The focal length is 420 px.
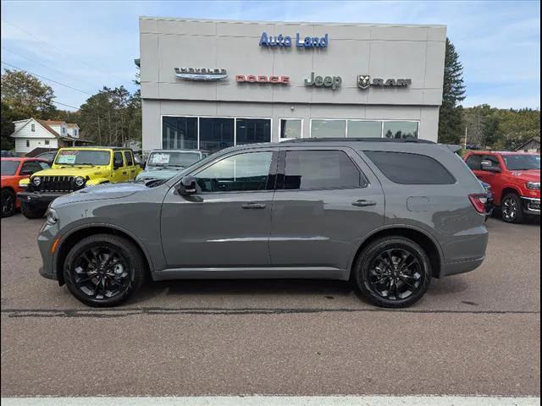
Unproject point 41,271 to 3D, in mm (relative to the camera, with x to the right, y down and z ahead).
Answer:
(-2423, 730, 4395)

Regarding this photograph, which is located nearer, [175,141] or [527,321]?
[527,321]

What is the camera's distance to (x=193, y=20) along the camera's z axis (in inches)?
730

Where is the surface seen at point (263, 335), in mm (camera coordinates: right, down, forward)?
(-66, 1211, 3795)

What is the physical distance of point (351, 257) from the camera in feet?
14.5

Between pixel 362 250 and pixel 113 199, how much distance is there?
2.70m

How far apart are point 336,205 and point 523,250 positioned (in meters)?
5.02

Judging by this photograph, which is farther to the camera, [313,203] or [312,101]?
[312,101]

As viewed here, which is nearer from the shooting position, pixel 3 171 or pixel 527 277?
pixel 527 277

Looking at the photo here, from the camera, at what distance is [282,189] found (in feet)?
14.5

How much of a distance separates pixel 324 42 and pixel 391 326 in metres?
17.1

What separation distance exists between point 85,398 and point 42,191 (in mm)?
7773

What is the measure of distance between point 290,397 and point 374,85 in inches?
722

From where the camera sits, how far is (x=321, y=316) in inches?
166

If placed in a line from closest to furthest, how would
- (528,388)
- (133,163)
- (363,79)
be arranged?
(528,388)
(133,163)
(363,79)

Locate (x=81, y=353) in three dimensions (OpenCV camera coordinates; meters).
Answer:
(-1.55, 1.24, 3.41)

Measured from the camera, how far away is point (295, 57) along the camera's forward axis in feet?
62.5

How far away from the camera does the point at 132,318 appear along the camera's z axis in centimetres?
414

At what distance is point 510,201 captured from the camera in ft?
34.8

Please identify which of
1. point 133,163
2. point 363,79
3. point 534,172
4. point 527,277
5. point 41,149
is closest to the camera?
point 527,277

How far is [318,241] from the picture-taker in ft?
14.3

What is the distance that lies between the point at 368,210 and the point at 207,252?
1.75m

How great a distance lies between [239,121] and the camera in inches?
764
